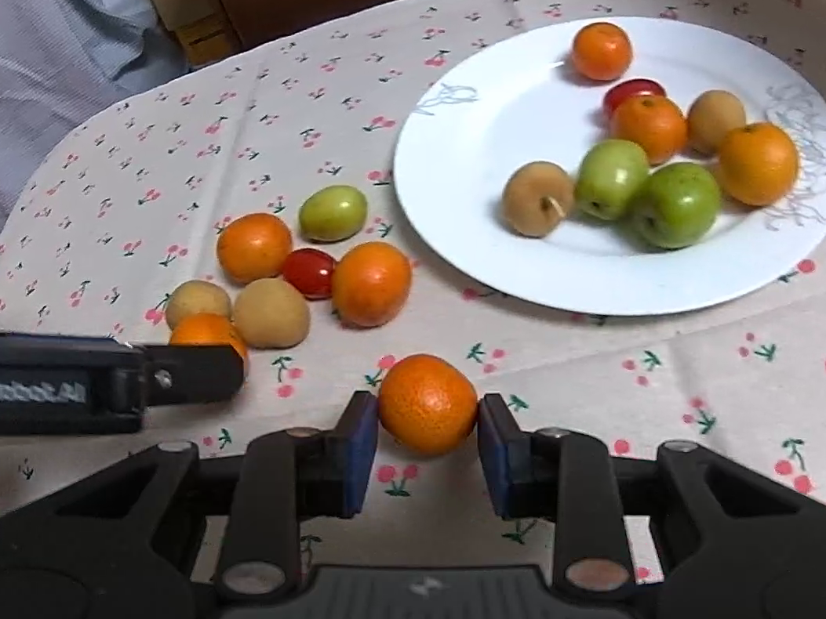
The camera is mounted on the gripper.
Moving the orange at 425,394 only sideways to close the gap with the red cherry tomato at 638,87, does it go left or right? Answer: Right.
Moving straight from the camera at a steady speed, which of the orange at 425,394 or the red cherry tomato at 638,87 would be reached later? Answer: The red cherry tomato.
After rotating the image 180 degrees, would the red cherry tomato at 638,87 be shown lower than the orange at 425,394? Answer: Yes.
If the camera were centred on the red cherry tomato at 638,87 and should pan to centre the orange at 425,394, which pan direction would be an error, left or right? Answer: Right.
Reading the photo left to right like a line of English text, do you come to the brown round fruit at 539,197 after or before the photo's centre? Answer: After.
Which would a tape measure from the camera show a smaller reading for, the orange at 425,394 or the red cherry tomato at 638,87? Answer: The orange.
